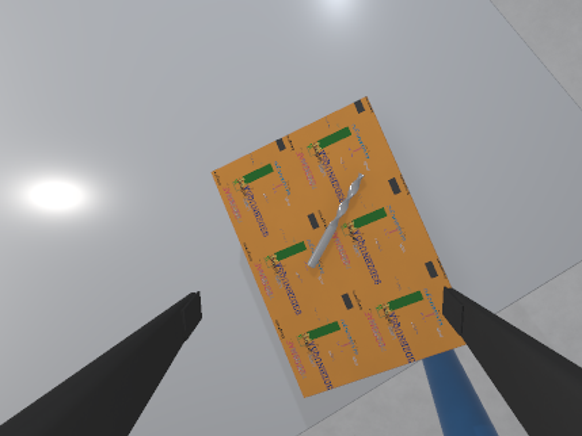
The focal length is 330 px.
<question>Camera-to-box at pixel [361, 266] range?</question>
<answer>32.3 cm</answer>
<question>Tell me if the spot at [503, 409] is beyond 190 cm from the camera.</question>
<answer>No</answer>
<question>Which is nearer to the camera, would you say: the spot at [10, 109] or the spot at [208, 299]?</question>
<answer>The spot at [208, 299]</answer>
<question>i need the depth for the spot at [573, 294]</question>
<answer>107.9 cm</answer>
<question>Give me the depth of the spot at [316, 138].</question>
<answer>32.9 cm</answer>
